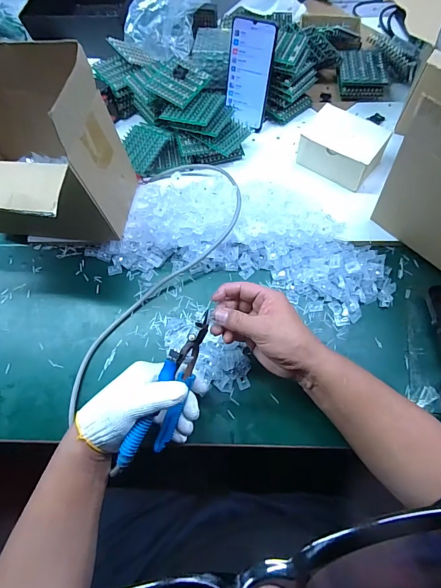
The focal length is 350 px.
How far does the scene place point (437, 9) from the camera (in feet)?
1.569

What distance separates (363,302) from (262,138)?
354mm

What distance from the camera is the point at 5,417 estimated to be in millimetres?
475

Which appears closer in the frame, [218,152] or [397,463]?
[397,463]

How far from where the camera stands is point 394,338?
0.494 metres

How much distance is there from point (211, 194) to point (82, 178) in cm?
19.4

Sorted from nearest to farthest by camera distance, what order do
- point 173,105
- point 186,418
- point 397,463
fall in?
1. point 397,463
2. point 186,418
3. point 173,105

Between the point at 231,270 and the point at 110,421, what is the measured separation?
0.275m

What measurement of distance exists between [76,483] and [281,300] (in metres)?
0.304

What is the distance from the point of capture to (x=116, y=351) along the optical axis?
50.8cm

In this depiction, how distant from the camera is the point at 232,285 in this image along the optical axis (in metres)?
0.435

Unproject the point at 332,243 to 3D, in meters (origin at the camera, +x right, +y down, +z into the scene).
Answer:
(0.172, -0.077, 0.529)

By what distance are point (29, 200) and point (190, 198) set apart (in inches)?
9.03

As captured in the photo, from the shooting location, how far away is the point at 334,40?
0.622m

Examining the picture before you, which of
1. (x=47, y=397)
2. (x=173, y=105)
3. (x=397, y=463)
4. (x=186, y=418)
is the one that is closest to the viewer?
(x=397, y=463)

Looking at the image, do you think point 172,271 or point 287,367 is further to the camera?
point 172,271

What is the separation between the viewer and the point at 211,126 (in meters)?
0.567

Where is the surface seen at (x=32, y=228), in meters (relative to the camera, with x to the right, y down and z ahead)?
(-0.325, -0.114, 0.612)

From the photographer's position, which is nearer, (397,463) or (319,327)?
(397,463)

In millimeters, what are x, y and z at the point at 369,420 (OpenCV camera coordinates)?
(163, 138, 379)

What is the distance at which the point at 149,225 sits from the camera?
543 mm

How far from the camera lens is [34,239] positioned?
0.579m

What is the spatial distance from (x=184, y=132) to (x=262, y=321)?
1.264 feet
